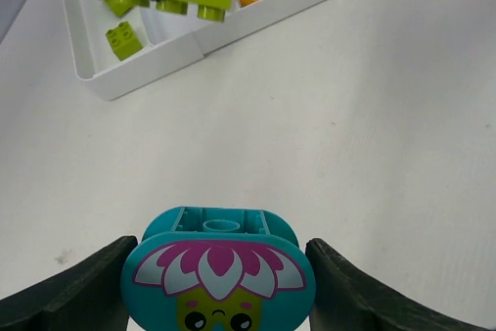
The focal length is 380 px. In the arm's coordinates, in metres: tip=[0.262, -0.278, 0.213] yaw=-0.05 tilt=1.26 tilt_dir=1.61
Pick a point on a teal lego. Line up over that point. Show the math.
Teal lego: pixel (218, 286)
Spot straight below the gripper: (217, 247)
Gap right in the image ~ 0.008 m
Gap up in the image ~ -0.020 m
Image right, in the arm's axes = (cos(yaw), sin(yaw)) = (cos(-0.05), sin(-0.05)) = (0.999, -0.050)
Image up, in the arm's axes = (-sin(yaw), cos(yaw)) = (0.050, 0.999)
Move = gap right * image right + gap up * image up = 0.008 * (0.999, -0.050) + (-0.020) * (0.050, 0.999) = (0.007, -0.020) m
Target = tip + move = (0.262, -0.278) + (0.007, -0.020) = (0.269, -0.298) m
Distance to move = sqrt(0.007**2 + (-0.020)**2) = 0.021 m
Already lined up (within 0.02 m)? 0.021 >= 0.02, so no
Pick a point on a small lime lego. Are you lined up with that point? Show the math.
Small lime lego: pixel (127, 40)
Spot straight below the gripper: (217, 247)
Gap right in the image ~ -0.161 m
Gap up in the image ~ 0.292 m
Image right, in the arm's axes = (cos(yaw), sin(yaw)) = (cos(-0.05), sin(-0.05)) = (0.999, -0.050)
Image up, in the arm's axes = (-sin(yaw), cos(yaw)) = (0.050, 0.999)
Move = gap right * image right + gap up * image up = -0.161 * (0.999, -0.050) + 0.292 * (0.050, 0.999) = (-0.146, 0.300) m
Target = tip + move = (0.262, -0.278) + (-0.146, 0.300) = (0.116, 0.022) m
Distance to move = sqrt((-0.146)**2 + 0.300**2) = 0.334 m
Lined up (within 0.02 m)? 0.334 >= 0.02, so no
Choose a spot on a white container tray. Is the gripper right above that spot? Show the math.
White container tray: pixel (148, 61)
Spot straight below the gripper: (217, 247)
Gap right in the image ~ -0.128 m
Gap up in the image ~ 0.249 m
Image right, in the arm's axes = (cos(yaw), sin(yaw)) = (cos(-0.05), sin(-0.05)) = (0.999, -0.050)
Image up, in the arm's axes = (-sin(yaw), cos(yaw)) = (0.050, 0.999)
Move = gap right * image right + gap up * image up = -0.128 * (0.999, -0.050) + 0.249 * (0.050, 0.999) = (-0.115, 0.255) m
Target = tip + move = (0.262, -0.278) + (-0.115, 0.255) = (0.147, -0.023) m
Distance to move = sqrt((-0.115)**2 + 0.255**2) = 0.280 m
Lined up (within 0.02 m)? 0.280 >= 0.02, so no
